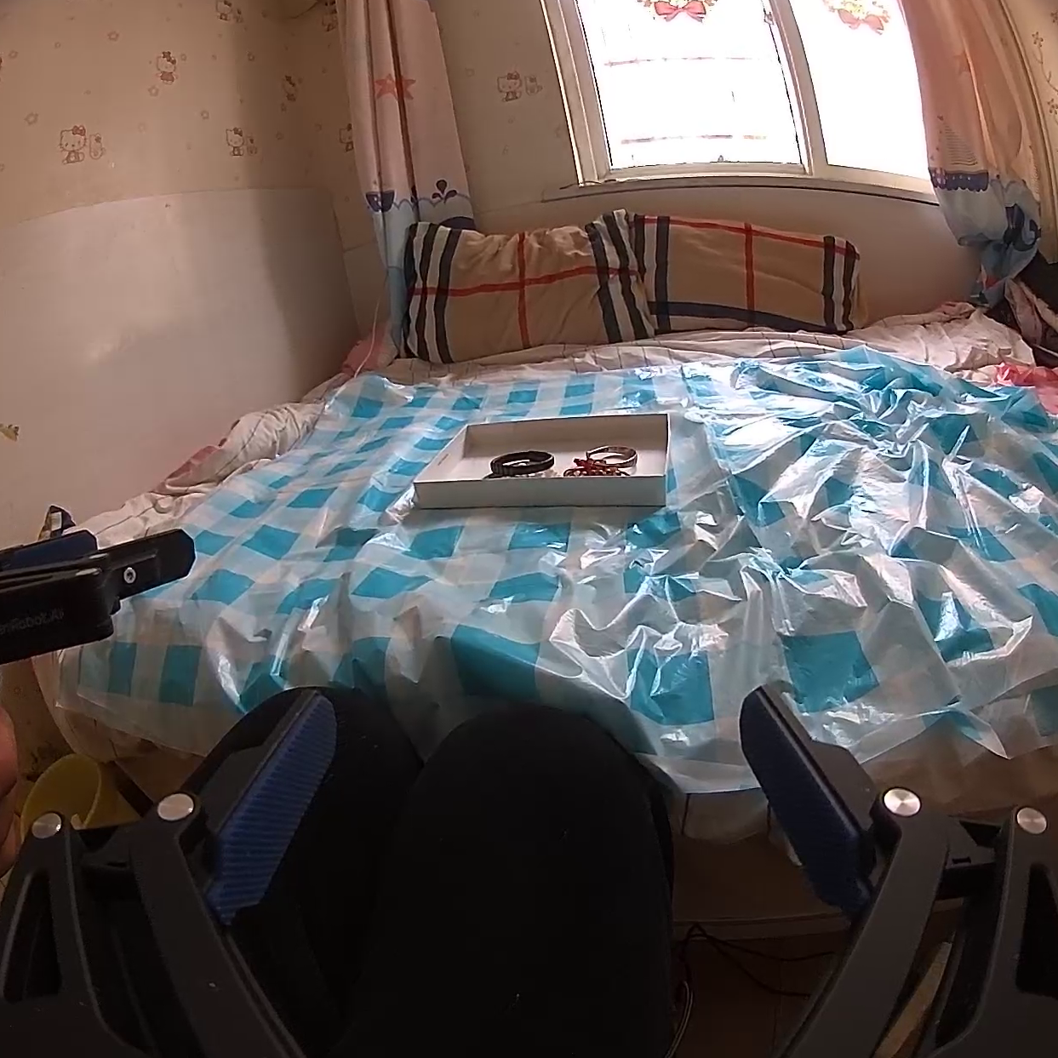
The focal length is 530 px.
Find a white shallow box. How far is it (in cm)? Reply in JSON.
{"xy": [551, 435], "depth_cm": 68.9}
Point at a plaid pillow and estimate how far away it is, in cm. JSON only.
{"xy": [569, 285], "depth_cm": 113.0}
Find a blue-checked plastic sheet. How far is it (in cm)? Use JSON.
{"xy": [886, 539], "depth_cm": 36.9}
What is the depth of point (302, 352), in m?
1.279
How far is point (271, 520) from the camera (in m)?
0.600
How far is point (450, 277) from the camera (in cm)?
118.3
